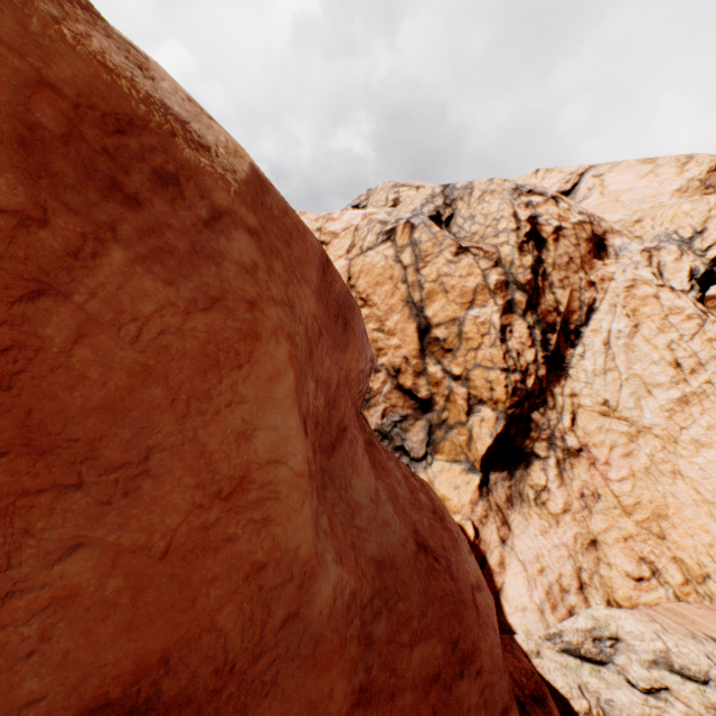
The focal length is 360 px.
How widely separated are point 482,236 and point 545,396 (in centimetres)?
979

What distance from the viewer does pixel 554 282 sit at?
20875 millimetres

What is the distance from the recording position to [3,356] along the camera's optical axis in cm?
114

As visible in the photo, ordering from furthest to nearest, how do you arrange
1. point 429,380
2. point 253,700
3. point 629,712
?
point 429,380 → point 629,712 → point 253,700

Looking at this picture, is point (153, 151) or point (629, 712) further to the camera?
point (629, 712)

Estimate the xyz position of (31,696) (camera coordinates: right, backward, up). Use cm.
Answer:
(-114, -125, -118)

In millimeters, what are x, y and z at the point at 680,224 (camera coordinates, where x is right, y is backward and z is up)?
(21511, -23859, 8910)

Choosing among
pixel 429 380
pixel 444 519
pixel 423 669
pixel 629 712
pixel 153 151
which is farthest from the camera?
pixel 429 380

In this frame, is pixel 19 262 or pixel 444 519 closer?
pixel 19 262

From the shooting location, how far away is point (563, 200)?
73.0 feet

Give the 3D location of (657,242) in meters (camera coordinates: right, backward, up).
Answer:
(20.23, -24.20, 7.83)

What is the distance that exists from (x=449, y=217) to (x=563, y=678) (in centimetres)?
2246

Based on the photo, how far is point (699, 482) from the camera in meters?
17.7

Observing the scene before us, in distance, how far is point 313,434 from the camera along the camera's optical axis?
2713mm

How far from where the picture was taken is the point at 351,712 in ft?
8.03

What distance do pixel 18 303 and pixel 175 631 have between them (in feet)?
4.74

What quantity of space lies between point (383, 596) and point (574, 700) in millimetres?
15306

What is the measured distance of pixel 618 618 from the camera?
13438 millimetres

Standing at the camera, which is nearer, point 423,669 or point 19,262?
point 19,262

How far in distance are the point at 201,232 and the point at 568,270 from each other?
24.0 metres

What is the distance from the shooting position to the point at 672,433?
1895 cm

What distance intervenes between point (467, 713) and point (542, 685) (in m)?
11.7

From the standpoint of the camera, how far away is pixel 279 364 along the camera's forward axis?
2.01 meters
